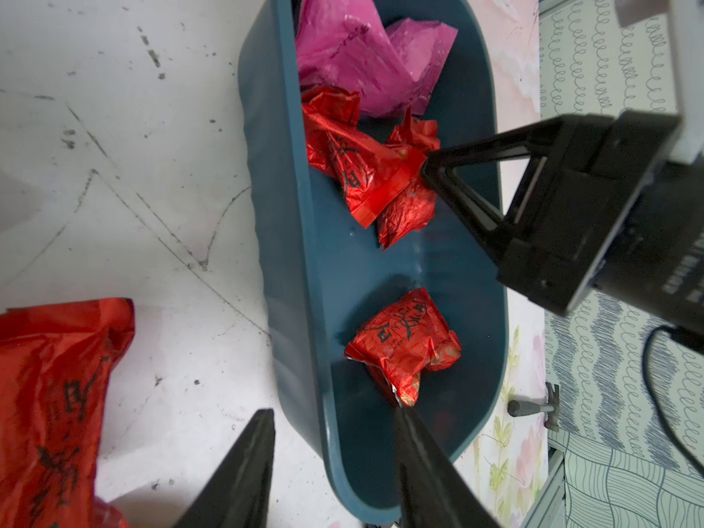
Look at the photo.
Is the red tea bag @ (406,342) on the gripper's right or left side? My answer: right.
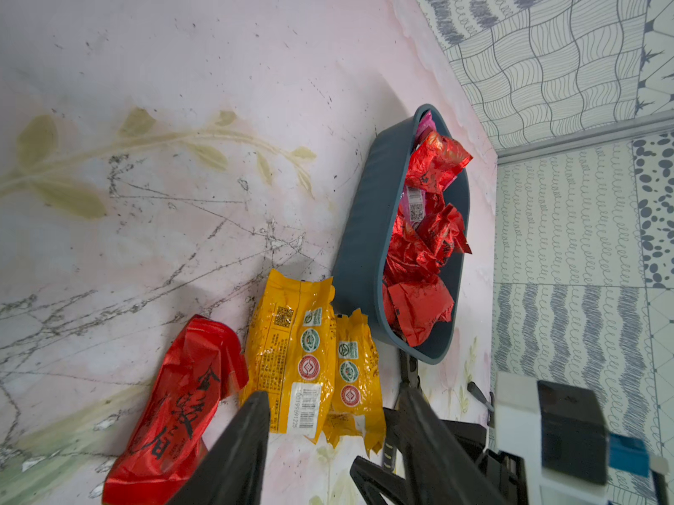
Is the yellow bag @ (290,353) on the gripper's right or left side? My answer: left.
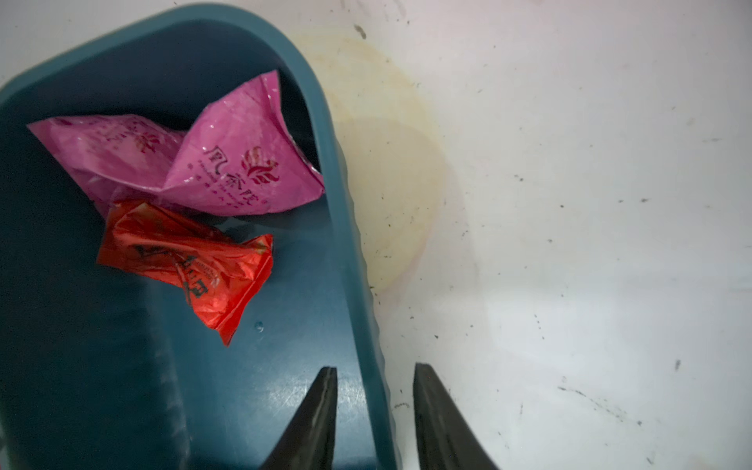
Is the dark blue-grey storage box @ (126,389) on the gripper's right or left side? My answer: left.
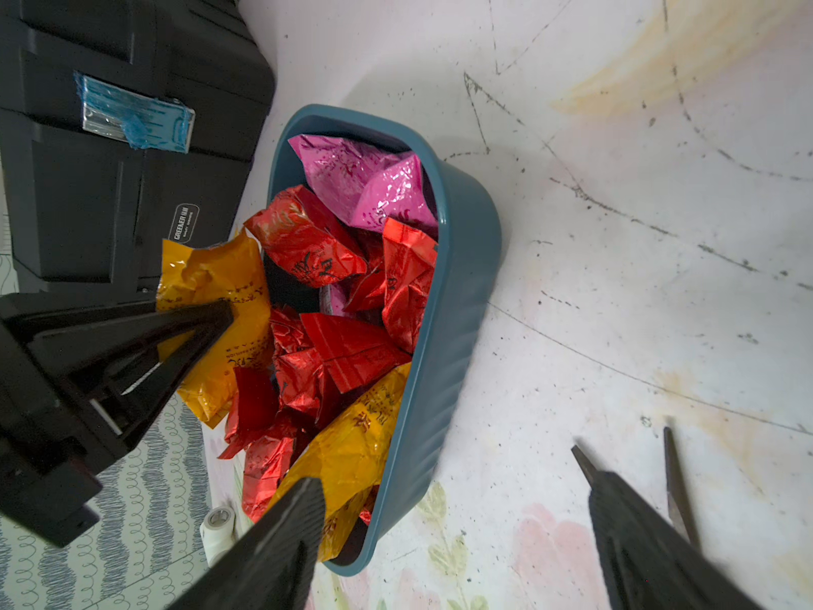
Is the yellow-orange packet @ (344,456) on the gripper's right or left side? My answer: left.
